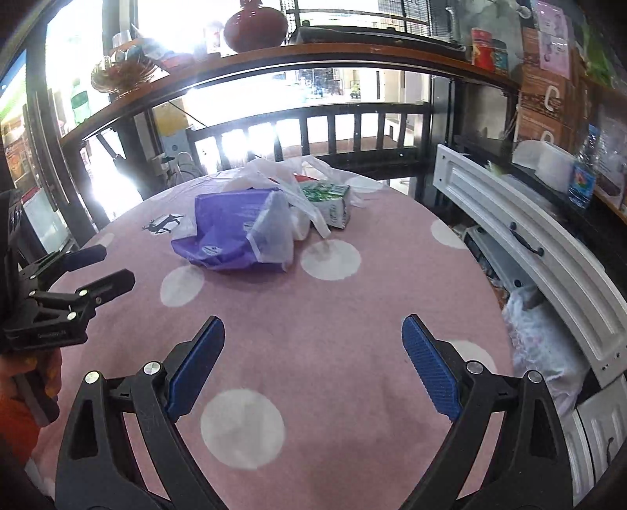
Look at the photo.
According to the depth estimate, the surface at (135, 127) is 691mm from the camera.
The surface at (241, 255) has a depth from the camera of 219mm.
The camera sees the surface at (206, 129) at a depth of 957mm.
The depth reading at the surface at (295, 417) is 152mm.
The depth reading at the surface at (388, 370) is 173mm.
